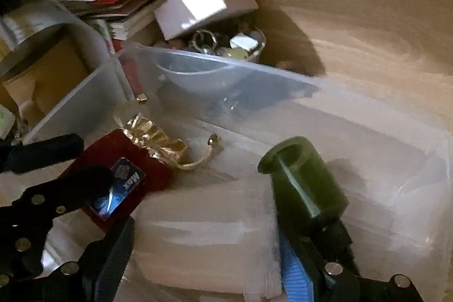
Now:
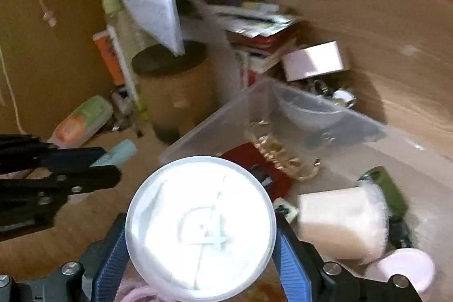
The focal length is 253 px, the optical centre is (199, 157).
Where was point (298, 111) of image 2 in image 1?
[181, 76]
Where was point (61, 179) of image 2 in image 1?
moved
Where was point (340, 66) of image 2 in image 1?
[224, 5]
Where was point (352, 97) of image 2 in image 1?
[256, 43]
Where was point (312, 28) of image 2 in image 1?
out of view
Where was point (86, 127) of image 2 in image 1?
out of view
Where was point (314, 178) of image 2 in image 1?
[207, 162]
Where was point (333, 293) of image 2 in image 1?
on the gripper
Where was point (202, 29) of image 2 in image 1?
[50, 10]
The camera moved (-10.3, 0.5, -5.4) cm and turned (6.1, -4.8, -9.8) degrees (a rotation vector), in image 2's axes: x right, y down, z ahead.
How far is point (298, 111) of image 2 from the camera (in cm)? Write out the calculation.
Match in image 1: (181, 76)
Lens distortion: too large to triangulate
Estimated depth ≈ 26.7 cm
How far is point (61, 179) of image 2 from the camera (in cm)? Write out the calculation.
Match in image 1: it moved, so can't triangulate
Estimated depth ≈ 14.5 cm
